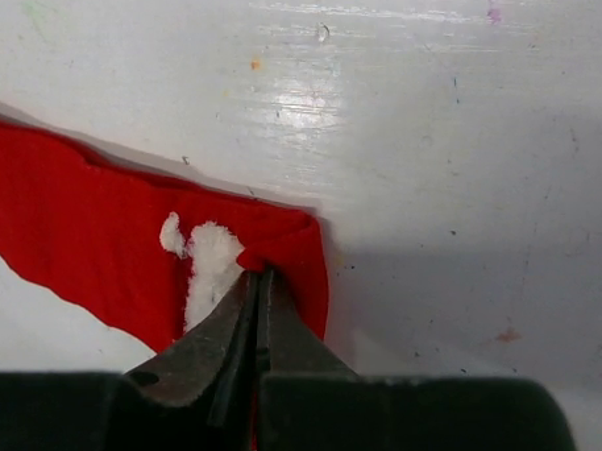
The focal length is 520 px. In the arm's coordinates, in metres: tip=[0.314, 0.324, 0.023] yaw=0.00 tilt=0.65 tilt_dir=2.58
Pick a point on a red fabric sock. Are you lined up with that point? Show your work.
Red fabric sock: at (73, 219)
Going straight down, the gripper lands at: (286, 262)
Offset right in the image: about -0.090 m
Offset up in the image: about -0.008 m, ignoring height (the point only appears above the landing spot because of the viewpoint)
Image right, in the arm's axes = (cos(yaw), sin(yaw)) = (cos(0.00), sin(0.00)) = (1.000, 0.000)
Image up, in the arm's axes = (-sin(yaw), cos(yaw)) = (0.000, 1.000)
Move = offset right * image right + offset up * image up = -0.090 * (1.000, 0.000) + (-0.008) * (0.000, 1.000) = (-0.090, -0.008) m
New position = tip + move = (0.314, 0.324) + (-0.090, -0.008) = (0.224, 0.316) m
Distance to move = sqrt((-0.090)^2 + (-0.008)^2) = 0.090 m
Lined up (within 0.02 m)? 0.090 >= 0.02, so no
